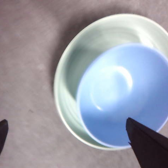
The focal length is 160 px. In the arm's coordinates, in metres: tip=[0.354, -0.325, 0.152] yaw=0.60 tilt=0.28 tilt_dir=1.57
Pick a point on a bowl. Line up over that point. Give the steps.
Bowl: at (125, 95)
Spot straight below the gripper: (57, 96)
Offset right in the picture ≈ 0.111 m
Offset up in the picture ≈ -0.007 m
Picture right, in the arm's axes = (cos(yaw), sin(yaw)) = (cos(0.60), sin(0.60)) = (0.825, 0.565)
Picture up, in the arm's axes = (-sin(yaw), cos(yaw)) = (-0.565, 0.825)
Move = offset right × picture right + offset up × picture up = 0.111 × (0.825, 0.565) + (-0.007) × (-0.565, 0.825) = (0.096, 0.057) m
Target = tip + move = (0.354, -0.325) + (0.096, 0.057) = (0.450, -0.268) m
Length of the move = √(0.096² + 0.057²) = 0.112 m
Already lined up (within 0.02 m)? 0.112 ≥ 0.02, so no
